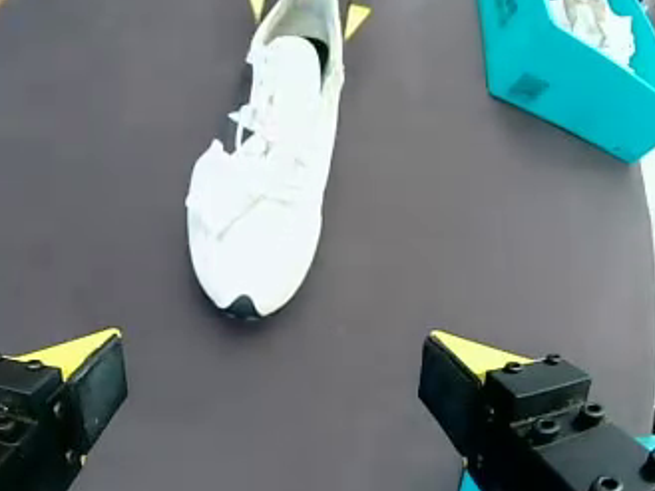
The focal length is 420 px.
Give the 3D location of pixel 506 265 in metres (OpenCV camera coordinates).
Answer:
(0.187, 0.025, 0.410)

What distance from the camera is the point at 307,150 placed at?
295 millimetres

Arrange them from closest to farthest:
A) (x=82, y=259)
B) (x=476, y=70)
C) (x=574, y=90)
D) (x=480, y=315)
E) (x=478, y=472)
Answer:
(x=478, y=472), (x=82, y=259), (x=480, y=315), (x=574, y=90), (x=476, y=70)

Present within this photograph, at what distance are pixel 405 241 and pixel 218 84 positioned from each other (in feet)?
0.785

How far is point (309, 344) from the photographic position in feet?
1.105

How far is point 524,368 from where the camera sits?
0.283 feet

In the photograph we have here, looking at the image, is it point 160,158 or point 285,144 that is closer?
point 285,144

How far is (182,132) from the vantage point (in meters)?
0.361

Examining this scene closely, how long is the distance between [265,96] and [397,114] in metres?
0.194

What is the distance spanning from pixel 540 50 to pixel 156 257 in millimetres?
455

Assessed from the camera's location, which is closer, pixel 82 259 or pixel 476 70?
pixel 82 259

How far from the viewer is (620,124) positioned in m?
0.463

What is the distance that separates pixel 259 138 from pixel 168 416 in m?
0.223

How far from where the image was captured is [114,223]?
0.321 metres

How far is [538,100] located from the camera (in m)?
0.468

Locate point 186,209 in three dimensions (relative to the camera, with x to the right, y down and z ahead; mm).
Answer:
(-120, -29, 341)

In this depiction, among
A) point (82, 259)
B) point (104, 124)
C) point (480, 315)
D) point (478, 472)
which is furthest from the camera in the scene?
point (480, 315)

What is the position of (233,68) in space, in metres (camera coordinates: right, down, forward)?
(-0.095, -0.182, 0.397)

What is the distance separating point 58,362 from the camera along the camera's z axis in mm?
77

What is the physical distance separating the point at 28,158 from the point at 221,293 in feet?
0.769

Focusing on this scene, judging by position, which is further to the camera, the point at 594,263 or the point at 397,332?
the point at 594,263

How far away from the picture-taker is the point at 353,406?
13.02 inches

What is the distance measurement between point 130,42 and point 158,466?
0.414 meters
